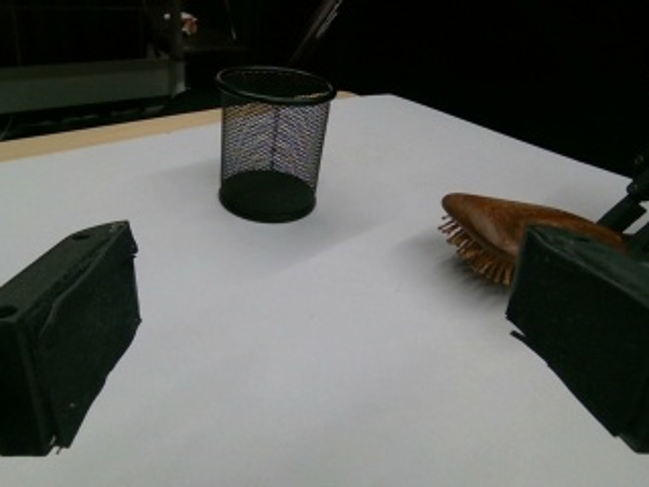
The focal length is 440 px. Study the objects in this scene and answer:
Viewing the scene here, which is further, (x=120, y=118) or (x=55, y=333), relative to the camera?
(x=120, y=118)

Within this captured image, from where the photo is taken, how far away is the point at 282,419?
0.685 ft

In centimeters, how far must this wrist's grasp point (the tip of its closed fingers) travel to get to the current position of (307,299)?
17.1

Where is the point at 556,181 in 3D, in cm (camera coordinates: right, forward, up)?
(26.1, 51.3, 7.0)

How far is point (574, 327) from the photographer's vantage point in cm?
8.5

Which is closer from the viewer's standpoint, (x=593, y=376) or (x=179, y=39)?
(x=593, y=376)

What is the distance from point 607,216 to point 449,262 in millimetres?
138

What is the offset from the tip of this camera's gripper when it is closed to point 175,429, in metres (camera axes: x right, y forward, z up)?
(-0.070, 0.081, -0.077)

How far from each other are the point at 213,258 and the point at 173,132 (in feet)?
0.763

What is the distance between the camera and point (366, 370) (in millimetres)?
241

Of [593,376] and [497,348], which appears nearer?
[593,376]

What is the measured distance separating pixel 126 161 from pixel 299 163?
0.598ft

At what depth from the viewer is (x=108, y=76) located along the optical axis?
62.07 inches

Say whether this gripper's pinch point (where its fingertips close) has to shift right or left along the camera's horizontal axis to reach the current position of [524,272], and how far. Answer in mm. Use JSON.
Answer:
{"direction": "right", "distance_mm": 41}

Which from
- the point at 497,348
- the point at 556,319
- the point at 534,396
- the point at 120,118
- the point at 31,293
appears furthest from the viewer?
the point at 120,118

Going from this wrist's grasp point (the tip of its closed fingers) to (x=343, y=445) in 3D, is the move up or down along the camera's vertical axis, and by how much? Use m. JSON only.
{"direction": "down", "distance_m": 0.085}

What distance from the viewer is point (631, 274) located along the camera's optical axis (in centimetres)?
8.0

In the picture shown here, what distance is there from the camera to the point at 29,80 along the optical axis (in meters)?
1.405

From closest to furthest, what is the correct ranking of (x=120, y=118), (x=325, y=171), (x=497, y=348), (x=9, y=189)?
(x=497, y=348), (x=9, y=189), (x=325, y=171), (x=120, y=118)

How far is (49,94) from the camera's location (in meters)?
1.473

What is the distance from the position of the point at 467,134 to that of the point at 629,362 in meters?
0.573

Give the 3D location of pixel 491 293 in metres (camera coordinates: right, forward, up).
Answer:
(0.117, 0.317, -0.035)

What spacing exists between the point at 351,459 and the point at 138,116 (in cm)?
219.7

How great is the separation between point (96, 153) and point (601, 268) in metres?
0.429

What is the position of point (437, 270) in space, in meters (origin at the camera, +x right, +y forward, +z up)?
(0.082, 0.330, -0.020)

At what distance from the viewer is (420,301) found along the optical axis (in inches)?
11.73

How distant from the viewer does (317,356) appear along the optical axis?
0.245 m
